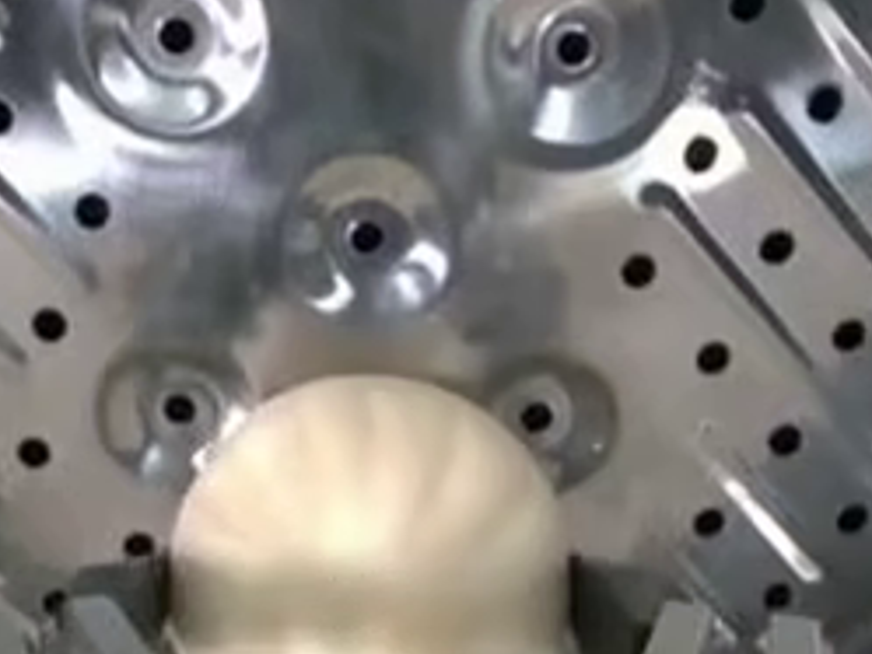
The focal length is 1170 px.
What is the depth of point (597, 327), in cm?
22.7
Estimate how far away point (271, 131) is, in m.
0.216
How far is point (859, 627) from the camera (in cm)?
24.4
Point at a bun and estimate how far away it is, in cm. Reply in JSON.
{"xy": [365, 543], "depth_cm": 22.7}
